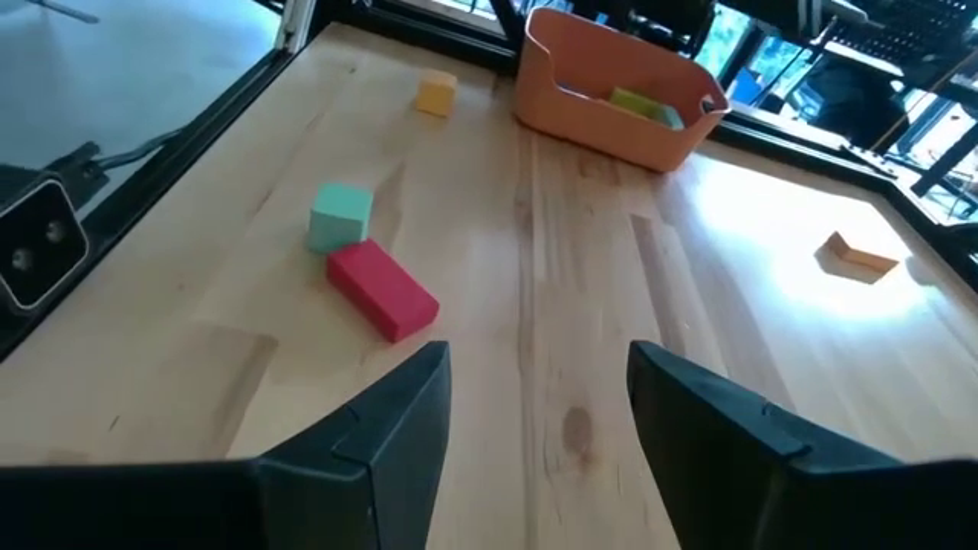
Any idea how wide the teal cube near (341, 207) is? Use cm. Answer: 3.1 cm
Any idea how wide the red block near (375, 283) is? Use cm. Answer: 3.2 cm
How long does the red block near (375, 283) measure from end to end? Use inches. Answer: Around 2.5 in long.
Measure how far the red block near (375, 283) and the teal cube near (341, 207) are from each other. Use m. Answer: roughly 0.048 m
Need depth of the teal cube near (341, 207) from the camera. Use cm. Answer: About 27.6 cm from the camera.
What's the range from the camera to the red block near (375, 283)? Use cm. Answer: I'd estimate 26.6 cm.
